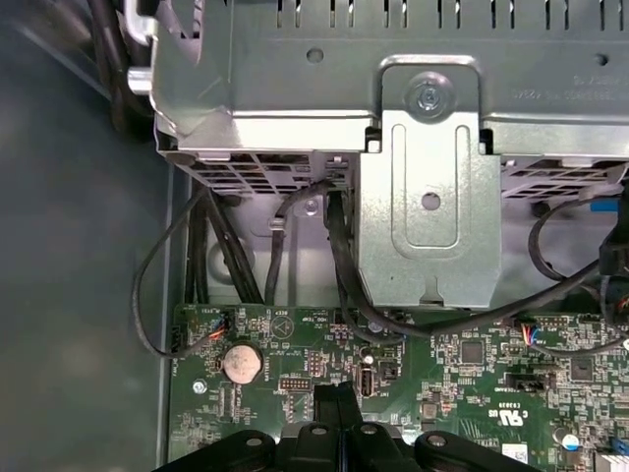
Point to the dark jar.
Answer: Can't see any dark jar.
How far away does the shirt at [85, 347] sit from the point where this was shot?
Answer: Can't see any shirt.
If I drew a straight line from the metal drive cage at [423, 197] to the surface at [587, 269], how long would it be?
Answer: 11.7 centimetres.
I'd like to know the distance between the surface at [27, 246] and the surface at [461, 118].
Answer: 14.5 centimetres.
